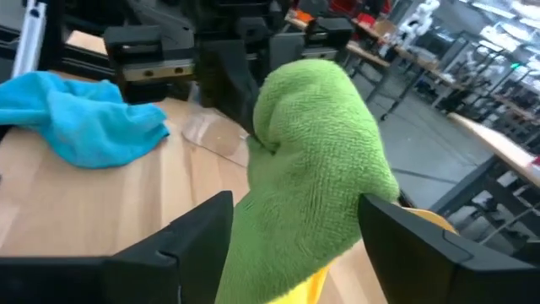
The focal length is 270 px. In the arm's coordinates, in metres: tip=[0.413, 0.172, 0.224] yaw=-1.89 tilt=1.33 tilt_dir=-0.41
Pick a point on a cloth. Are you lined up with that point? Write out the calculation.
Cloth: pixel (316, 169)
Spot straight below the gripper: (286, 219)
Error right in the picture ≈ 0.006 m
Error up in the picture ≈ 0.010 m
Picture right, in the arm's axes = (cos(yaw), sin(yaw)) = (cos(-1.89), sin(-1.89)) = (-0.314, -0.949)
Picture up, in the arm's axes = (-sin(yaw), cos(yaw)) = (0.949, -0.314)
Move = error right × picture right + error up × picture up = 0.006 × (-0.314, -0.949) + 0.010 × (0.949, -0.314) = (0.008, -0.009) m
New position = tip + move = (0.413, 0.172) + (0.008, -0.009) = (0.421, 0.163) m
Distance to move = √(0.008² + (-0.009)²) = 0.012 m
Lined up (within 0.02 m)? 0.012 < 0.02, so yes
